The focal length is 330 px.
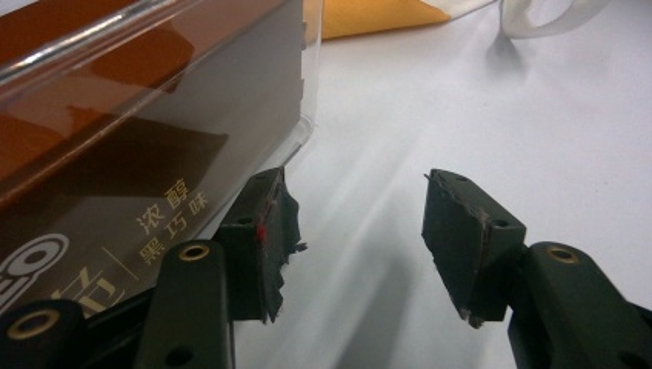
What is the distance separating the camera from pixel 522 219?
13.1 cm

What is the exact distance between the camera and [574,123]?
16.6 centimetres

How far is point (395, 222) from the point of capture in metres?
0.126

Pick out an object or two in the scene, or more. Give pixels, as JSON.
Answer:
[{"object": "clear tray", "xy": [156, 129]}]

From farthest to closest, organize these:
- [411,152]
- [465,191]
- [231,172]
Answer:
[411,152], [231,172], [465,191]

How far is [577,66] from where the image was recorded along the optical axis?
0.194 meters

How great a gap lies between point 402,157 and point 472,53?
0.097 metres

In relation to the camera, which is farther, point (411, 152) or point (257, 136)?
point (411, 152)

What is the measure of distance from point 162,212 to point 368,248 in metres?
0.068

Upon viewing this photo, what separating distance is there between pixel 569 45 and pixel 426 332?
0.207 m

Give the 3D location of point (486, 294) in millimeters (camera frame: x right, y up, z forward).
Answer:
(35, -24, 72)

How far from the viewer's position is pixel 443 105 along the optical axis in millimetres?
166

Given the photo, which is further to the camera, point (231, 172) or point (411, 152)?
point (411, 152)

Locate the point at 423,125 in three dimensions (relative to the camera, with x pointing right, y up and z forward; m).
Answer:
(0.046, 0.028, 0.157)

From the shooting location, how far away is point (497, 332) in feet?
0.347

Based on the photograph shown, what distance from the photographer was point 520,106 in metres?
0.170

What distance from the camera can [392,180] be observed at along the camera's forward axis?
0.137 m

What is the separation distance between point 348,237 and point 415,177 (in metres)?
0.041
